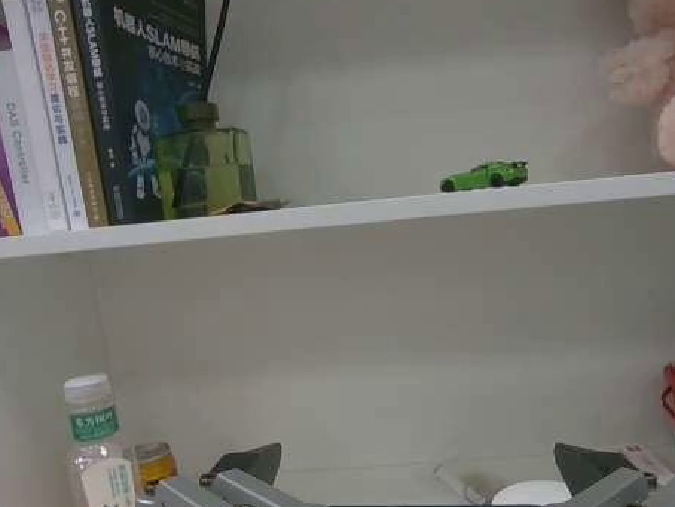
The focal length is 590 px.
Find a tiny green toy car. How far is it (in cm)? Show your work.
Position in the image: (486, 177)
Edge pixels: (444, 179), (527, 171)
Apparent size = sqrt((527 - 444)**2 + (179 - 171)**2) = 83 px
Actual size ~ 7.6 cm
Depth = focal length * actual size / apparent size = 590 * 7.6 / 83 = 54.0 cm
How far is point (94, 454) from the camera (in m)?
0.564
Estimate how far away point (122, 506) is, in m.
0.571
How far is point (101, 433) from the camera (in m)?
0.568
